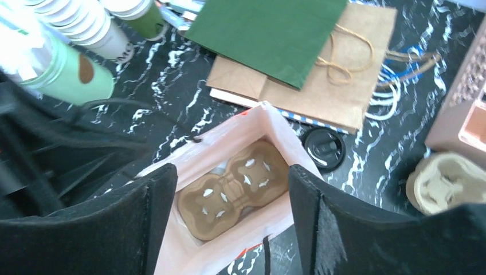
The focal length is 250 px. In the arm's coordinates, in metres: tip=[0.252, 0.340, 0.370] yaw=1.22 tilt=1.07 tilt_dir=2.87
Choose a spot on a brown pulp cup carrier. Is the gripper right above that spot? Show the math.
Brown pulp cup carrier: pixel (252, 183)
Going straight down, the gripper lands at: (262, 180)
Offset right in the image ≈ -0.019 m
Offset up in the image ≈ -0.005 m
Image right, in the arm's axes = (cos(yaw), sin(yaw)) = (cos(1.22), sin(1.22)) = (0.344, 0.939)
Image up, in the arm's axes = (-sin(yaw), cos(yaw)) = (-0.939, 0.344)
Move = offset right × image right + offset up × image up = -0.019 × (0.344, 0.939) + (-0.005) × (-0.939, 0.344) = (-0.002, -0.020) m
New position = tip + move = (0.252, 0.340) + (-0.002, -0.020) = (0.250, 0.320) m
Length of the move = √((-0.002)² + (-0.020)²) = 0.02010 m
Lined up (within 0.02 m)? 0.02010 ≥ 0.02, so no
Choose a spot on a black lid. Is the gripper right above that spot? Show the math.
Black lid: pixel (324, 146)
Going straight down, the gripper lands at: (262, 180)
Offset right in the image ≈ 0.114 m
Offset up in the image ≈ 0.061 m
Image right, in the arm's axes = (cos(yaw), sin(yaw)) = (cos(1.22), sin(1.22)) = (0.344, 0.939)
Image up, in the arm's axes = (-sin(yaw), cos(yaw)) = (-0.939, 0.344)
Move = offset right × image right + offset up × image up = 0.114 × (0.344, 0.939) + 0.061 × (-0.939, 0.344) = (-0.018, 0.128) m
New position = tip + move = (0.252, 0.340) + (-0.018, 0.128) = (0.234, 0.468) m
Length of the move = √((-0.018)² + 0.128²) = 0.129 m
Lined up (within 0.02 m)? 0.129 ≥ 0.02, so no
